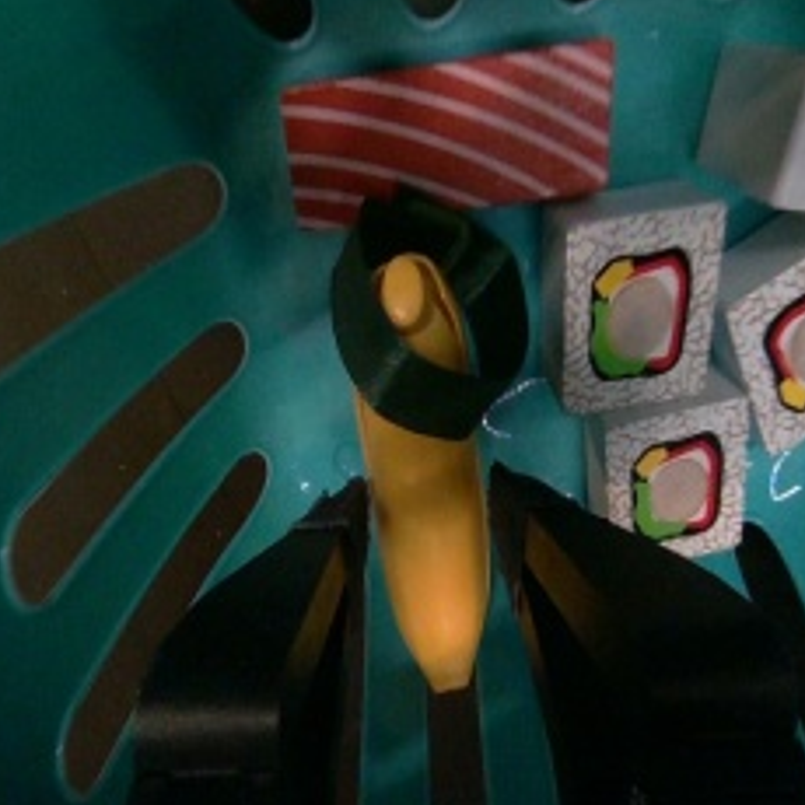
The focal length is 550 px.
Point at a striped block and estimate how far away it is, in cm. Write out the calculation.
Location: (516, 127)
Edge pixels: (292, 160), (607, 114)
Size in the image = √((607 - 292)² + (160 - 114)²) = 318 px
Actual size ≈ 7.2 cm
Depth = focal length × actual size / size in the image = 550 × 7.2 / 318 = 12.5 cm
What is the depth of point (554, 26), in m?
0.122
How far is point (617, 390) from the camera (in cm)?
13.7
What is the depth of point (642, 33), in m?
0.123
